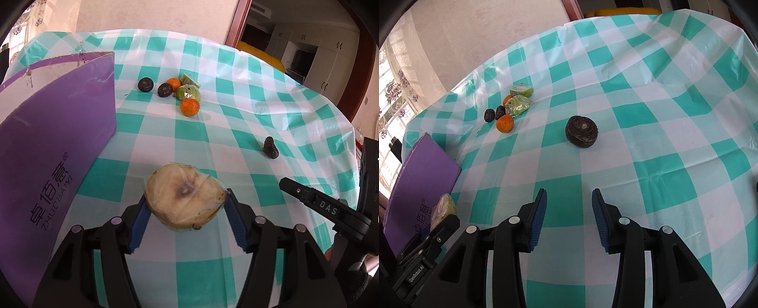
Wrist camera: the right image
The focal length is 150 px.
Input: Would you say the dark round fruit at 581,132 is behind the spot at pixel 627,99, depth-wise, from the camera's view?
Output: No
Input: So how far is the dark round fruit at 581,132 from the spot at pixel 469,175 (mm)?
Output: 229 millimetres
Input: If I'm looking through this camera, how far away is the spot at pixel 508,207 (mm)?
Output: 161 millimetres
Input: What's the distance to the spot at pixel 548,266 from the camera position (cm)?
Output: 10.4 centimetres
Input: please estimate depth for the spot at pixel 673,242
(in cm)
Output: 5.3 centimetres
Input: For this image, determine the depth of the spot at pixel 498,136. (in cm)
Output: 28.6 centimetres
